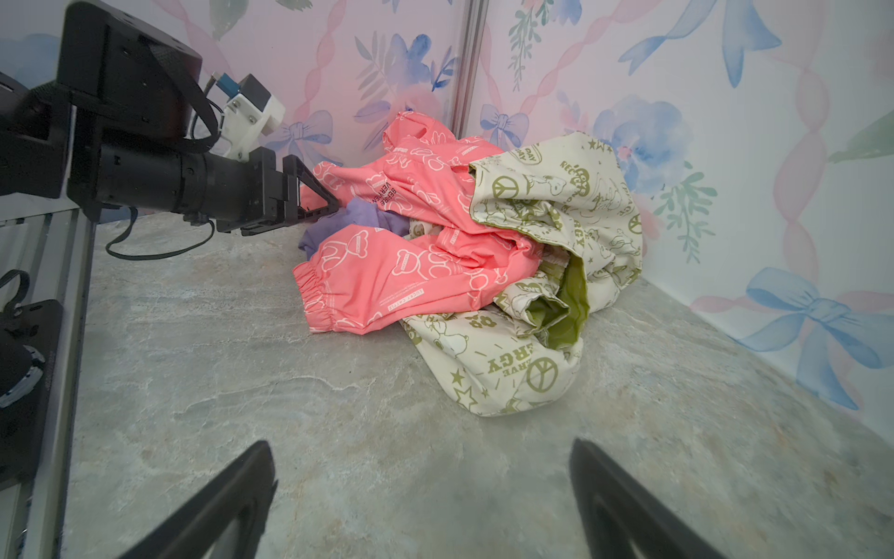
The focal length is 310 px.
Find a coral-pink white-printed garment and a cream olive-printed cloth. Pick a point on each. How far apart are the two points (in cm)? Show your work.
Coral-pink white-printed garment: at (377, 278), depth ≈ 35.0 cm
Cream olive-printed cloth: at (501, 354), depth ≈ 28.3 cm
Offset in the image plane ≈ 13.8 cm
Depth offset = 35.0 − 28.3 = 6.7 cm
Total distance = √(offset in the image plane² + depth offset²) = √(13.8² + 6.7²) = 15.3 cm
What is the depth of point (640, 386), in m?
0.36
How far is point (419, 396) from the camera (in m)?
0.33
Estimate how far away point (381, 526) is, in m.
0.25
